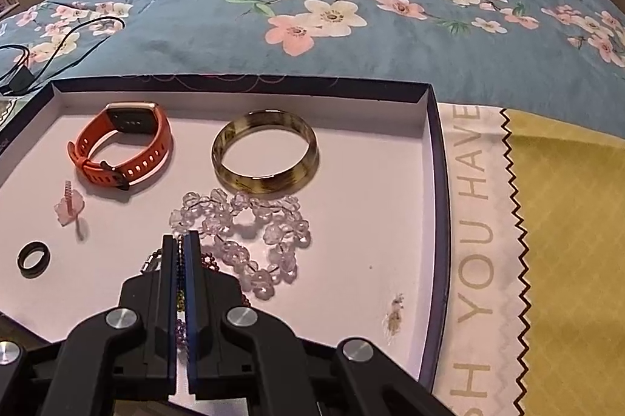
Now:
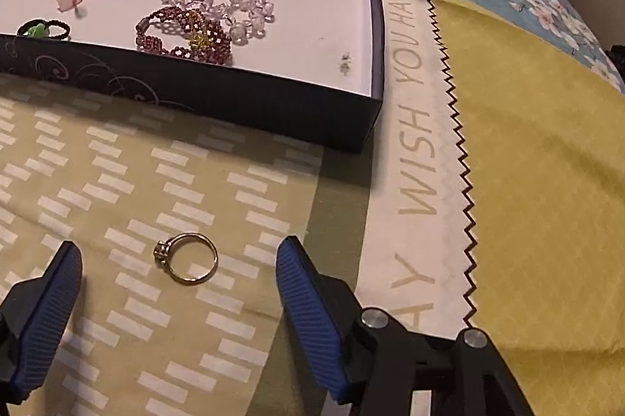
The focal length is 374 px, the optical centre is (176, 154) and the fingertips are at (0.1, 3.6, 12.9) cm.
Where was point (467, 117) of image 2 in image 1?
[536, 351]
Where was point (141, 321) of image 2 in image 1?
out of view
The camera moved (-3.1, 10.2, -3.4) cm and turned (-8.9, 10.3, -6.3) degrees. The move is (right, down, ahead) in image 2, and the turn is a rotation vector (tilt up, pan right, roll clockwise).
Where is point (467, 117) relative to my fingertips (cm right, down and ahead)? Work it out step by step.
Same point in image 1: (536, 351)
Lens distortion: too large to triangulate
Depth: about 15.4 cm
Right of the camera: about 15.6 cm
Down from the camera: about -2.0 cm
From the fingertips = (right, down, depth) - fingertips = (15.6, -2.0, 15.4) - (0.1, 3.6, 12.9) = (15.5, -5.6, 2.5) cm
Between the fingers? no
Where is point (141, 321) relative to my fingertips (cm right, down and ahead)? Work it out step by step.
Same point in image 1: out of view, so can't triangulate
Depth: about 11.4 cm
Right of the camera: about -1.1 cm
Down from the camera: about 5.5 cm
From the fingertips = (right, down, depth) - fingertips = (-1.1, 5.5, 11.4) - (0.1, 3.6, 12.9) = (-1.2, 1.9, -1.5) cm
Between the fingers? maybe
